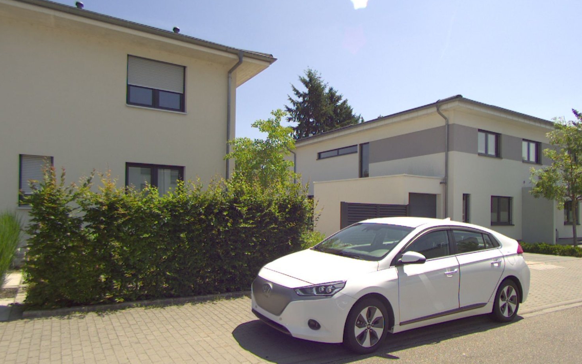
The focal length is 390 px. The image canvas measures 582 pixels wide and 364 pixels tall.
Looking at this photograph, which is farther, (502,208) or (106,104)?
(502,208)

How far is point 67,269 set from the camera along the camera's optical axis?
570 cm

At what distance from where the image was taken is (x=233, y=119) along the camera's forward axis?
1232 centimetres

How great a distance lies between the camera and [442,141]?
18465mm

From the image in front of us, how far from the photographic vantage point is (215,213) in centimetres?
696

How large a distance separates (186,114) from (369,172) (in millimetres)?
13318

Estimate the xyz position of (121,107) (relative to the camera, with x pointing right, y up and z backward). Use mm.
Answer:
(-4586, 1908, -10524)

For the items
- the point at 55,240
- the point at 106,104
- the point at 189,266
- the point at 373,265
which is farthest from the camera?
the point at 106,104

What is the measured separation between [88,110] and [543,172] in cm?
1970

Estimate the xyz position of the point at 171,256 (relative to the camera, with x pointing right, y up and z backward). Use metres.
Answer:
(-2.04, -1.23, -6.51)

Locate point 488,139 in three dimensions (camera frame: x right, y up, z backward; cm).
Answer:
(1029, 210, -2057)

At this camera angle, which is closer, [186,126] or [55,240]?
[55,240]

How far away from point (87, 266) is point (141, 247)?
829 mm

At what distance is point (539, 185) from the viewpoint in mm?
17418

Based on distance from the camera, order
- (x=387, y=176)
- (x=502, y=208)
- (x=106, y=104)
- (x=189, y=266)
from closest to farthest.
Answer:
(x=189, y=266), (x=106, y=104), (x=387, y=176), (x=502, y=208)

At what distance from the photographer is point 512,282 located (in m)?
5.73

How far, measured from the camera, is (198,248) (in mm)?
6815

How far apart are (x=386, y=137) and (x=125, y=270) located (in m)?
17.7

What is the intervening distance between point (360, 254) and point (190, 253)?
3.30 metres

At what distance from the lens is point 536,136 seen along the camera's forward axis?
2241 cm

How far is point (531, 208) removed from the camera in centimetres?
2055

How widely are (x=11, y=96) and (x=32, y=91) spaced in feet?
1.55

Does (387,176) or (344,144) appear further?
(344,144)
